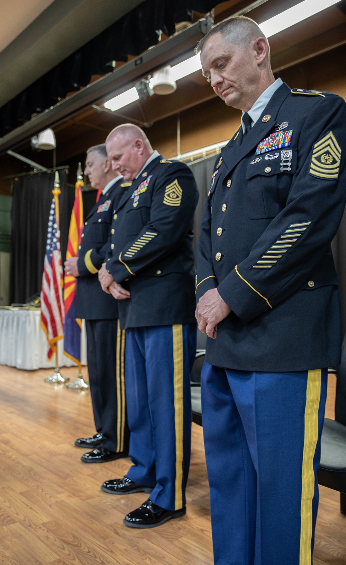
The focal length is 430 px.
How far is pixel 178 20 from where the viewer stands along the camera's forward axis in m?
3.10

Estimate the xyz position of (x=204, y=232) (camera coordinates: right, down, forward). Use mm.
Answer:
(90, -142, 1221)

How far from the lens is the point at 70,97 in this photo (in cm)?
432

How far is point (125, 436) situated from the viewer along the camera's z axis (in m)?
2.15

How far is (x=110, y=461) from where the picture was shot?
7.11 ft

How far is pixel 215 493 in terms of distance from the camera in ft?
3.54

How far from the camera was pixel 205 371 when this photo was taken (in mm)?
1104

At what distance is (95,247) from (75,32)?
250 centimetres

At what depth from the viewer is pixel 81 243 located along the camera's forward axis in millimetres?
2418

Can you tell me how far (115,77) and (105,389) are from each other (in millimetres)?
2861

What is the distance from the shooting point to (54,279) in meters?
4.65

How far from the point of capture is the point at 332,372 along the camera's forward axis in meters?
1.56

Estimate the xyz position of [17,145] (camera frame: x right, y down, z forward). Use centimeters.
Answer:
(-191, -168, 530)

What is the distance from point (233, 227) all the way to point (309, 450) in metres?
0.51

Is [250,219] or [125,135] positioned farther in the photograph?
[125,135]

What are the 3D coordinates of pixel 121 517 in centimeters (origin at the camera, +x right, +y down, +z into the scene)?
(-19, 86, 158)

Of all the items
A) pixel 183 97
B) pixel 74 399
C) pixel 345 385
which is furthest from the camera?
pixel 183 97

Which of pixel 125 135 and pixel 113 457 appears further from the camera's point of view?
pixel 113 457

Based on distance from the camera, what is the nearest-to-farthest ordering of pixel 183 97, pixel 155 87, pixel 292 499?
pixel 292 499 → pixel 155 87 → pixel 183 97

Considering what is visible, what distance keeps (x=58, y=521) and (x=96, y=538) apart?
20 centimetres

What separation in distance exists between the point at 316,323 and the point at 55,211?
4.31 meters

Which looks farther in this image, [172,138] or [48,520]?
[172,138]

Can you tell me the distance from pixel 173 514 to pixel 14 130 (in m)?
4.95
